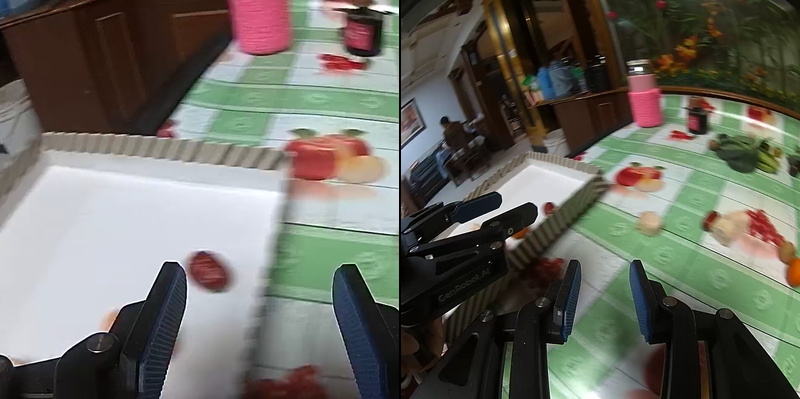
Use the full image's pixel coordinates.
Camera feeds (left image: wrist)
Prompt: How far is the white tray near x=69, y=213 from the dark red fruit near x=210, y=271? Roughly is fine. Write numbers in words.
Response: Fourteen centimetres

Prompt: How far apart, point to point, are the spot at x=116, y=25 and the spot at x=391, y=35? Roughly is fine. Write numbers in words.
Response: One hundred thirteen centimetres

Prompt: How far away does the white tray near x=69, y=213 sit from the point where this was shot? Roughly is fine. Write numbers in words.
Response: Twenty-nine centimetres

